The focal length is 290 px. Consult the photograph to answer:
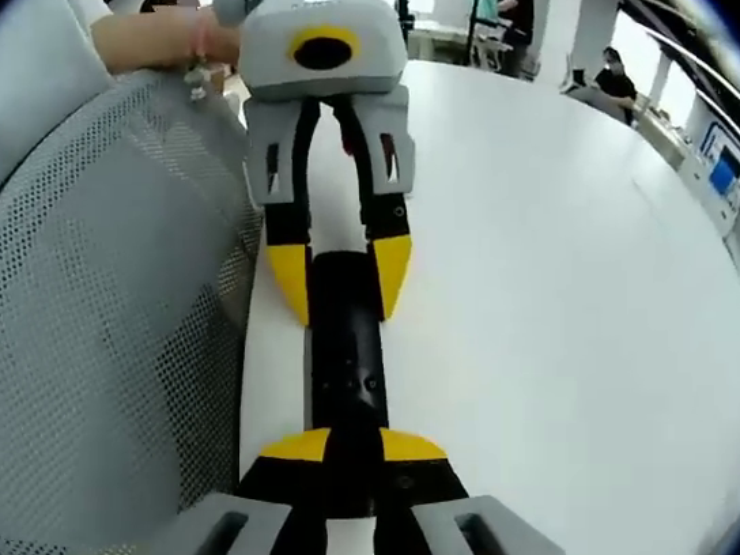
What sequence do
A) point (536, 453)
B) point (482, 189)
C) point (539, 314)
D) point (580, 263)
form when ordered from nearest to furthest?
point (536, 453) → point (539, 314) → point (580, 263) → point (482, 189)

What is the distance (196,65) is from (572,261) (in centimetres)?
34.9

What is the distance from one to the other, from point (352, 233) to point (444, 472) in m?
0.17

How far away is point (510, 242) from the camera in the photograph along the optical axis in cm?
21.2

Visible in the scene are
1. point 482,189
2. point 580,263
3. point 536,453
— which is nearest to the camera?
point 536,453

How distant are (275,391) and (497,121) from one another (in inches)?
17.32

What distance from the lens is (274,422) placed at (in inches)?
5.19

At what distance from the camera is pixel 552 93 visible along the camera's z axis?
1.893ft

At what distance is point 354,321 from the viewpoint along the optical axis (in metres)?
0.16

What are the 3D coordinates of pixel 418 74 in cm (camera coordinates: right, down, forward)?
(10.8, -42.3, 48.3)

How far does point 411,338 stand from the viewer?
164mm

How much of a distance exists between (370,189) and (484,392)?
0.13m

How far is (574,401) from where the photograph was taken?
139 millimetres

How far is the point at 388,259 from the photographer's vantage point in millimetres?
153

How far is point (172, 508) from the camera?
3.89 inches

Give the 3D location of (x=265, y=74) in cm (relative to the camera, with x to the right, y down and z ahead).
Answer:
(-4.5, -9.4, 10.1)

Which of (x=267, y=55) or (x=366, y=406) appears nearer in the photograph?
(x=267, y=55)

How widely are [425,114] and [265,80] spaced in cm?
29.8

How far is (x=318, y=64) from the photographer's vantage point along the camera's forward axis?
0.326ft

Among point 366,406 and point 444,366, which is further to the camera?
point 444,366

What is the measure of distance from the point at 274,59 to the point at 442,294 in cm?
16.4

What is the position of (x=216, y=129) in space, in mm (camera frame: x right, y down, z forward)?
(-128, -129, 198)

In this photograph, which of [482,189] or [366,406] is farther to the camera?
[482,189]
